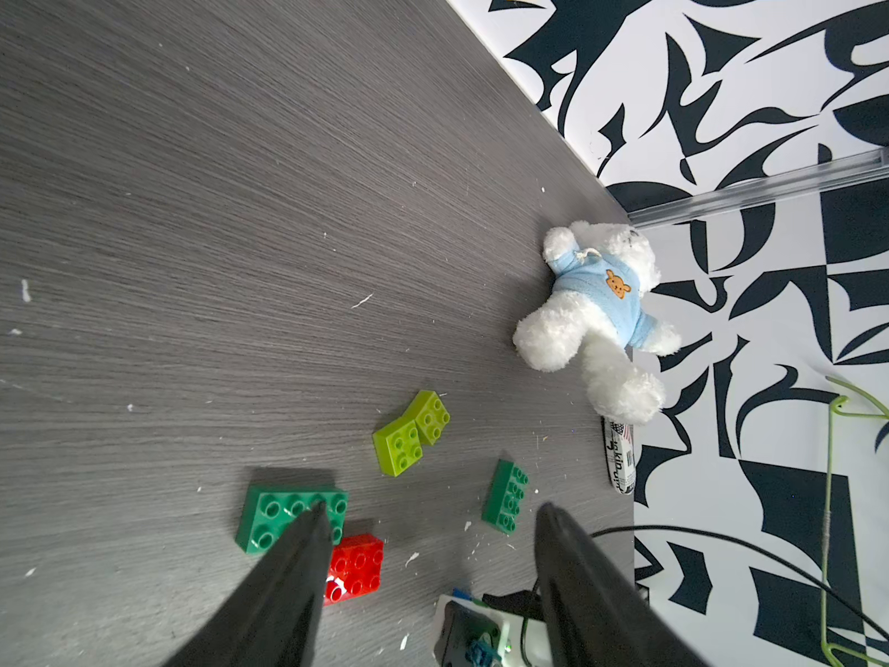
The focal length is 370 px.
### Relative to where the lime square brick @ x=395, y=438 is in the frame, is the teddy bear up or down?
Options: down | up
up

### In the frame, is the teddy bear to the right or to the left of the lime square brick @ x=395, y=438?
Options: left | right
right

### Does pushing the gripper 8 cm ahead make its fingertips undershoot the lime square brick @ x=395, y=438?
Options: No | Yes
Yes

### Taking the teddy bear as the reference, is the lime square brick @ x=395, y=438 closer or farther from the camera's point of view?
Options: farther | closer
closer

